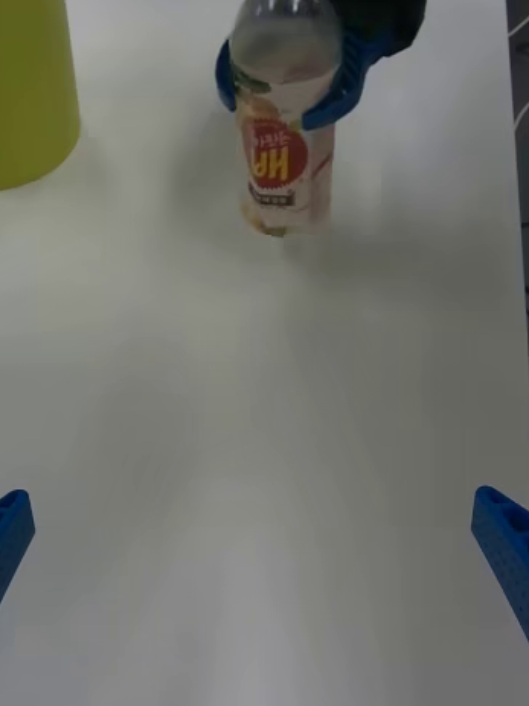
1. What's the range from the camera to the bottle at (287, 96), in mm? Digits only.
327
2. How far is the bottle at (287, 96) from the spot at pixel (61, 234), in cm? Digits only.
26
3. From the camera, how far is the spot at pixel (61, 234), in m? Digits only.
0.50
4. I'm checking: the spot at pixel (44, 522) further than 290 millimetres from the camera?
Yes.
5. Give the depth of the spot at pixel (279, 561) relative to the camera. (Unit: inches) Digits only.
15
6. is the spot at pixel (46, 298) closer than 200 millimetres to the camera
No.
